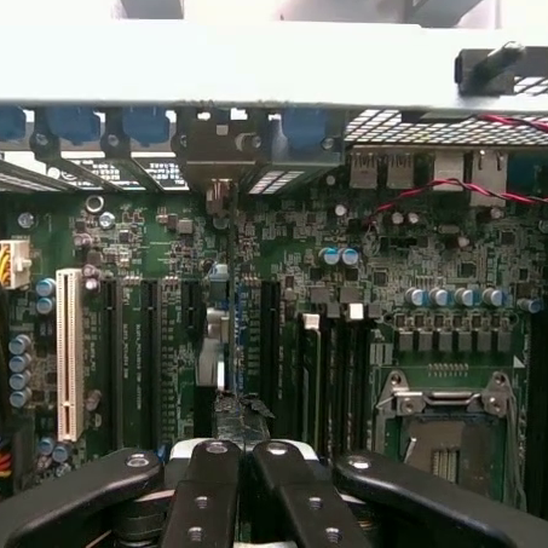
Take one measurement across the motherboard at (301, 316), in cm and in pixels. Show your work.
Physical span ≈ 27.5 cm
Endpoints: (9, 301), (530, 329)
Apparent span = √((530 - 9)² + (329 - 301)²) = 522 px
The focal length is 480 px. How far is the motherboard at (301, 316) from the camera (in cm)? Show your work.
Depth = focal length × physical span / apparent span = 480 × 27.5 / 522 = 25.3 cm
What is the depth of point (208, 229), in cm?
24.7
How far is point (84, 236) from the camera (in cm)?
24.2
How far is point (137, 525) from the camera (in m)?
0.09
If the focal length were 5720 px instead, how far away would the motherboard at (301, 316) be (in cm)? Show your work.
Depth = focal length × physical span / apparent span = 5720 × 27.5 / 522 = 301.3 cm
